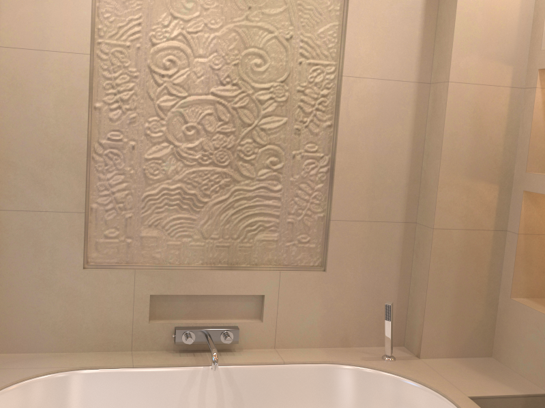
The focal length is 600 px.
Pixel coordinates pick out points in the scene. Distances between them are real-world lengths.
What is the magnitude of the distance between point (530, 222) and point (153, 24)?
6.04 ft

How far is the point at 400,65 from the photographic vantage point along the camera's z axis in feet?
8.91

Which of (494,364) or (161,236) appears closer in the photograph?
(161,236)

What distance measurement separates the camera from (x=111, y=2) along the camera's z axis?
2.39 m

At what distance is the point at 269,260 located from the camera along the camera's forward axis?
2.72 meters

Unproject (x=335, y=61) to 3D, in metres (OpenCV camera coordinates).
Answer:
(0.27, -0.63, 2.67)

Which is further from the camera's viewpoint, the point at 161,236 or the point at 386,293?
the point at 386,293

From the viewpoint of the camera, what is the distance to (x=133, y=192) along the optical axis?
2.52 m

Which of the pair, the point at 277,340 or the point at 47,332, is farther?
the point at 277,340

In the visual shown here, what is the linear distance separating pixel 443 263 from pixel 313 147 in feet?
2.56

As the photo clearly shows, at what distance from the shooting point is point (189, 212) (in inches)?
102

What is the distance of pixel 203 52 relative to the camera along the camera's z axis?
251cm

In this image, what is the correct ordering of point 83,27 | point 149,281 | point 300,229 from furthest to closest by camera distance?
point 300,229
point 149,281
point 83,27

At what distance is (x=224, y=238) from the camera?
2649 millimetres

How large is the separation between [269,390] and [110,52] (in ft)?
5.10

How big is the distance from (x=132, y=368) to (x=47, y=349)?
1.25 ft

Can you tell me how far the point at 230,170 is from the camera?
8.59 ft

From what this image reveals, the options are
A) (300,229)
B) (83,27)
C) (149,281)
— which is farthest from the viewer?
(300,229)

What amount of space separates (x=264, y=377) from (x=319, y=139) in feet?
3.47

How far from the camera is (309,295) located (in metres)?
2.76

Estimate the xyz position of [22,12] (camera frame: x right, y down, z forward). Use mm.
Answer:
(-966, -740, 2286)

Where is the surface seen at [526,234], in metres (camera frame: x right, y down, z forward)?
(1.13, 0.14, 2.74)

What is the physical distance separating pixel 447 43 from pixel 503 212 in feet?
2.62
